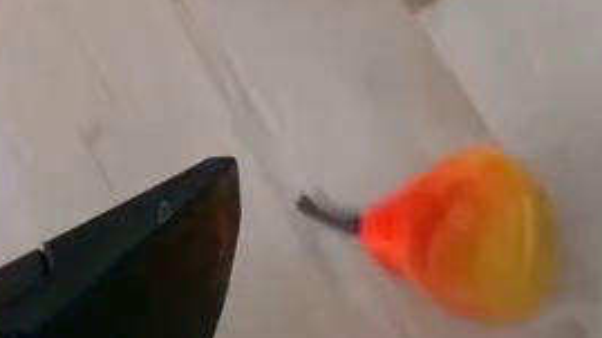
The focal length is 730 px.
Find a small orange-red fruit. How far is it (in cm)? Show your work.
Position in the image: (450, 229)
Endpoints: (421, 172), (524, 318)
Size in the image = √((524 − 421)² + (318 − 172)²) = 179 px
Real size ≈ 3.0 cm
Distance from the camera = focal length × real size ÷ size in the image = 730 × 3.0 ÷ 179 = 12.2 cm
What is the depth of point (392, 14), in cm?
16.1
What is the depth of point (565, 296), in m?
0.14
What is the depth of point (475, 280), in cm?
12.0
